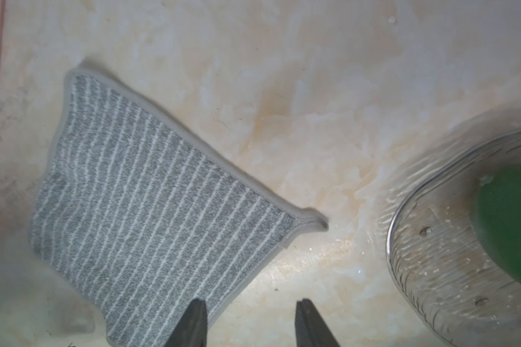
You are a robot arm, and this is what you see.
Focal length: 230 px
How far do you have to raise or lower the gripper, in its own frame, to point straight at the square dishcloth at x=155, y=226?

down 6.6 centimeters

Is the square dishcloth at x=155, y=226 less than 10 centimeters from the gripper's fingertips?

no

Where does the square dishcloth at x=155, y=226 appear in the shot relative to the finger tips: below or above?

above

